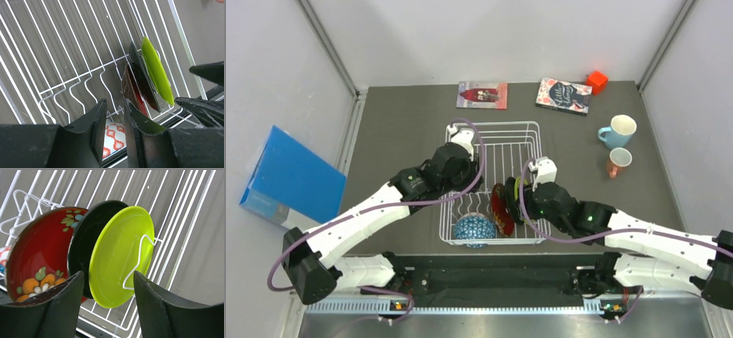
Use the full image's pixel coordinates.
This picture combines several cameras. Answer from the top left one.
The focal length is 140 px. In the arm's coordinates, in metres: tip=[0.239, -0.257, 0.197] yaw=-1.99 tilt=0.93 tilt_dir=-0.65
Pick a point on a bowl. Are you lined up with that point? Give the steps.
Bowl: pixel (114, 138)
Going straight down, the gripper lands at: (92, 94)
Gap right in the picture ≈ 0.018 m
Gap up in the picture ≈ -0.064 m
Picture right, in the arm's axes = (cos(yaw), sin(yaw)) = (cos(-1.99), sin(-1.99)) = (-0.407, -0.913)
Picture up, in the arm's axes = (-sin(yaw), cos(yaw)) = (0.913, -0.407)
Move = gap right × picture right + gap up × picture up = 0.018 × (-0.407, -0.913) + (-0.064) × (0.913, -0.407) = (-0.066, 0.010) m
Target = tip + move = (0.239, -0.257) + (-0.066, 0.010) = (0.173, -0.247) m
Distance to move = √((-0.066)² + 0.010²) = 0.067 m
Lined up (within 0.02 m)? 0.067 ≥ 0.02, so no
